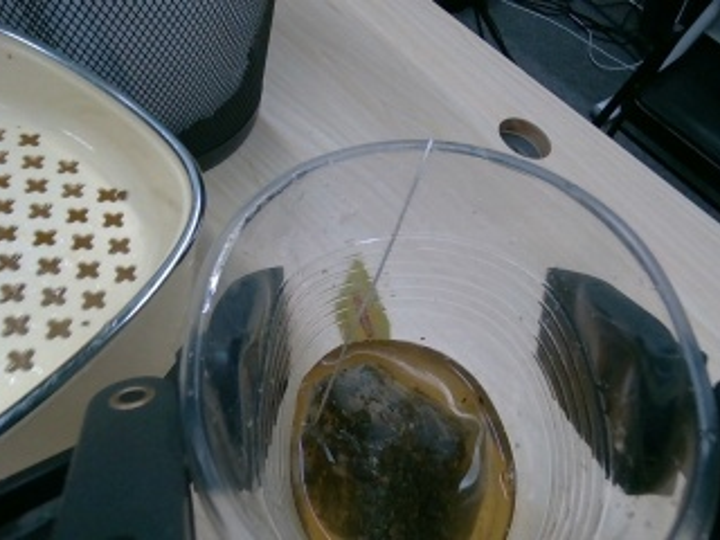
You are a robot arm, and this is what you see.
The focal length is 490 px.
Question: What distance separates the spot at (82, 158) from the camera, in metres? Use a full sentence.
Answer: The spot at (82, 158) sits 0.180 m from the camera.

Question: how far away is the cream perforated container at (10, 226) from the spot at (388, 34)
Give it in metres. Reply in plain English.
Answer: Straight-line distance, the spot at (388, 34) to the cream perforated container at (10, 226): 0.390 m.

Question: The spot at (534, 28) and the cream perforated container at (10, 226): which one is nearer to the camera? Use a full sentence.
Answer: Of the spot at (534, 28) and the cream perforated container at (10, 226), the lower depth value goes to the cream perforated container at (10, 226).

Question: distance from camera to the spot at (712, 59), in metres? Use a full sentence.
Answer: From the viewpoint of this photo, the spot at (712, 59) is 1.074 m away.

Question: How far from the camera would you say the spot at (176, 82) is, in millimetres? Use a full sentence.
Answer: Looking through the camera, the spot at (176, 82) is about 257 mm away.

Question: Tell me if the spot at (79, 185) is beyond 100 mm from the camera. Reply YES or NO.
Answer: YES.

